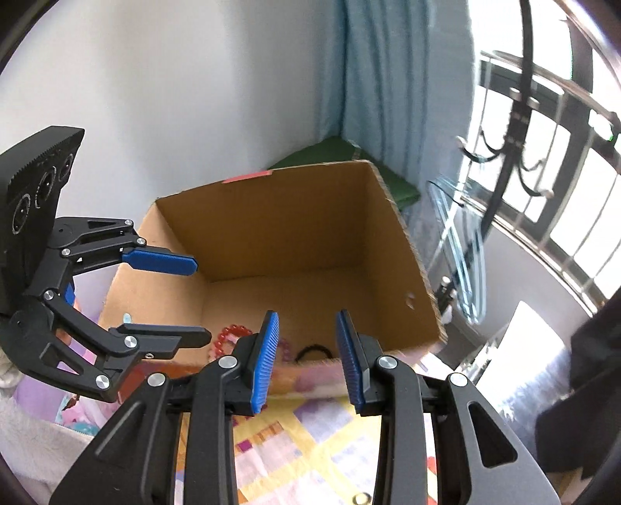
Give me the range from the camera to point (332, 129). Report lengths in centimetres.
About 91.1 centimetres
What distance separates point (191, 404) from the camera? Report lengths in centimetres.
About 6.3 centimetres
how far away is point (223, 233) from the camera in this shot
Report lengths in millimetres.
About 350 millimetres
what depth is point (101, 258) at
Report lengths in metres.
About 0.125 metres
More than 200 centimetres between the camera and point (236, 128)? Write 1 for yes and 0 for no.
0
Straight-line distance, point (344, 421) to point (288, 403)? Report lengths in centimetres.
About 8.3 centimetres
